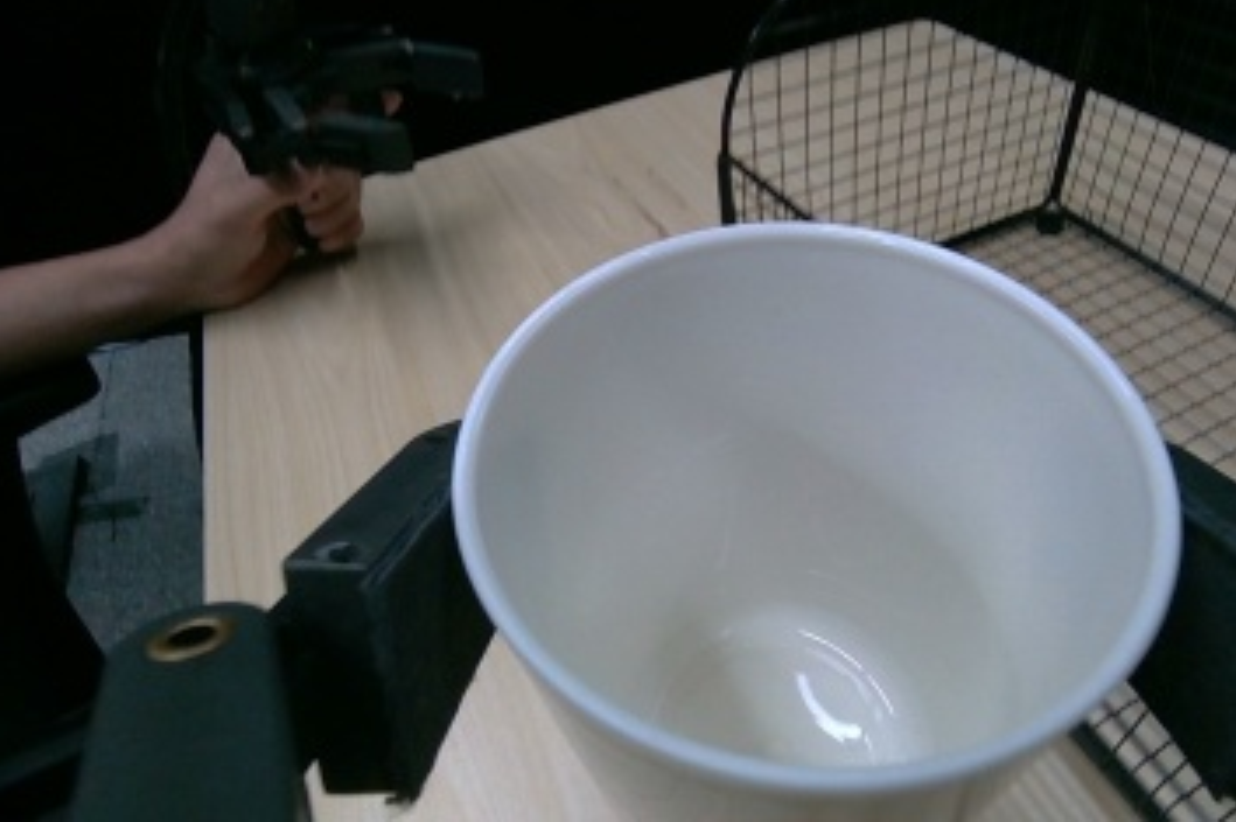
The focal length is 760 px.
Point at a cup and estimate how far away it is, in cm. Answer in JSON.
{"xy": [817, 508], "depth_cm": 11.7}
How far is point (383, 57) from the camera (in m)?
0.416
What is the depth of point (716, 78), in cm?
61.3
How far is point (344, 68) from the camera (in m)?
0.411
